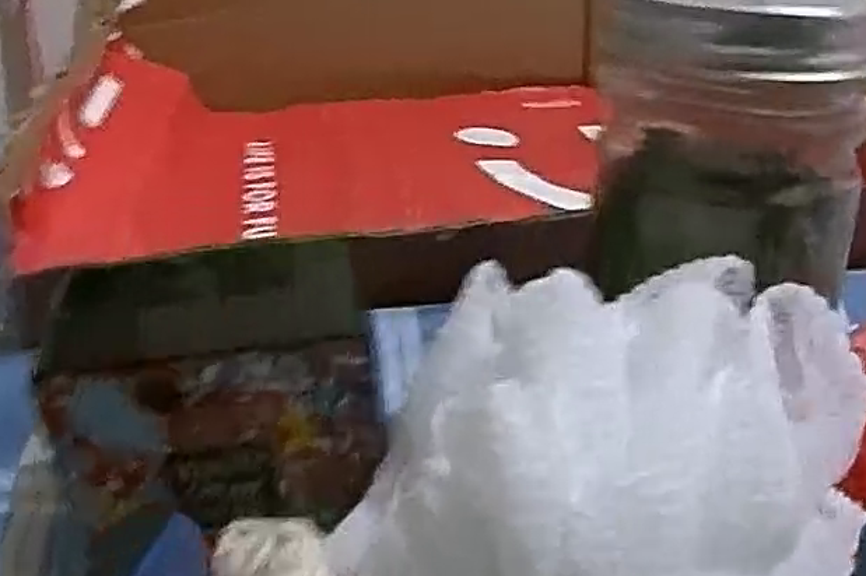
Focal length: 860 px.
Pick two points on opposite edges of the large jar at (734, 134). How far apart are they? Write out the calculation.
Physical size ≈ 5.2 cm
Endpoints: (605, 131), (865, 139)
Size in the image = √((865 − 605)² + (139 − 131)²) = 260 px
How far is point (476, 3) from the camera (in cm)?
49.1
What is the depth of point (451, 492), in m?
0.126
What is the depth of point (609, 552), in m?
0.112
